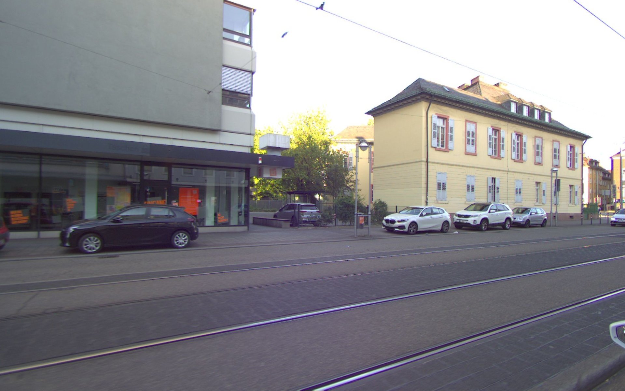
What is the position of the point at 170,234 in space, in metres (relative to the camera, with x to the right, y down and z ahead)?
(-4.88, 1.18, 10.82)

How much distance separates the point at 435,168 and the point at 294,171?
1416cm

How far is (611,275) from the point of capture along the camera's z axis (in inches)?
249

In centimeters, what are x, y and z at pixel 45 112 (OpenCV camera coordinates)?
(-1055, -321, 1255)

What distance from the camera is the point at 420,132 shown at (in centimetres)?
2305

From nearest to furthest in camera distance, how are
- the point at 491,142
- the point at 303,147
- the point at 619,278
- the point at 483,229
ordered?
the point at 619,278 → the point at 483,229 → the point at 491,142 → the point at 303,147

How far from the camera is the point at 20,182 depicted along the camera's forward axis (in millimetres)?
14786

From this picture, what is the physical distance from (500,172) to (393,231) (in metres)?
17.0

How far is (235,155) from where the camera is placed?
47.4 feet

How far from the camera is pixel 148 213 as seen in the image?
1076 centimetres

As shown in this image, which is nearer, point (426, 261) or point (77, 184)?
point (426, 261)

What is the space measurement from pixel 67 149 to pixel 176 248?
5.96 m

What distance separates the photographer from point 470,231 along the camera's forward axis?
18.1m

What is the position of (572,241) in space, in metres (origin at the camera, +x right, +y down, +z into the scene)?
(9.74, 1.59, 12.10)

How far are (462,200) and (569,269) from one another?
19.6 meters

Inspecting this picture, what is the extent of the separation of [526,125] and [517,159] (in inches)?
143

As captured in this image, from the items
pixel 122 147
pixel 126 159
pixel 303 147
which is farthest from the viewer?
pixel 303 147

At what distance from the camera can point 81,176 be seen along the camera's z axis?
51.7 feet

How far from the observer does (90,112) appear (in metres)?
13.3

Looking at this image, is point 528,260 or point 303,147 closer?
point 528,260

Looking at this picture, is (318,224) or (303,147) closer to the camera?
(318,224)

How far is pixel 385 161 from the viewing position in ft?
85.3

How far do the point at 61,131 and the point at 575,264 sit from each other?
17647 mm
